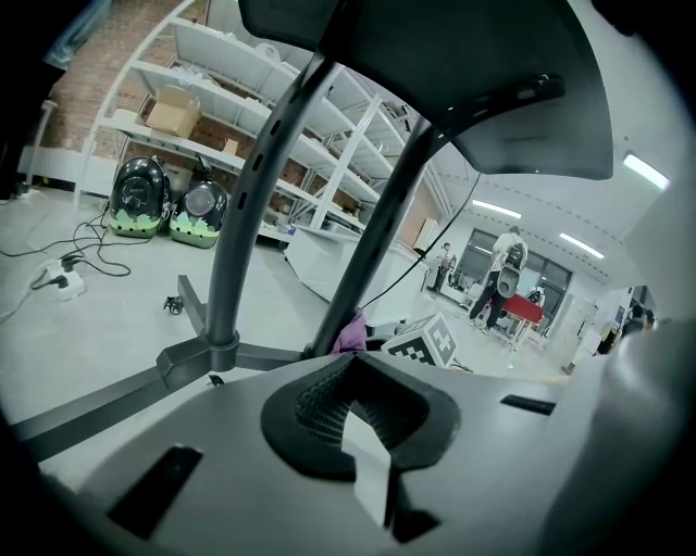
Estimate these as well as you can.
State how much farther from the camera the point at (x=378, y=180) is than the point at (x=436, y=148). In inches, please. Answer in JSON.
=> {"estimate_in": 86.9}
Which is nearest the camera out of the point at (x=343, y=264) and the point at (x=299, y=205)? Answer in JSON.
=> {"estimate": "point at (x=343, y=264)"}
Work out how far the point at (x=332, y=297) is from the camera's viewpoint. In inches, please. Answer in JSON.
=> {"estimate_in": 33.7}
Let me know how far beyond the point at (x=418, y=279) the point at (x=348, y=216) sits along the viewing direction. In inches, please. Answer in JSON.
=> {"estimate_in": 33.8}
